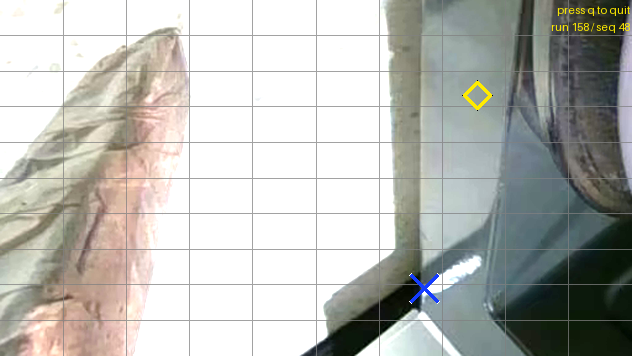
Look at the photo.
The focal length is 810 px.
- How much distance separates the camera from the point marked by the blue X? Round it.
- Around 27 cm.
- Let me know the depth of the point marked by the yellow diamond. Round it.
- Around 17 cm.
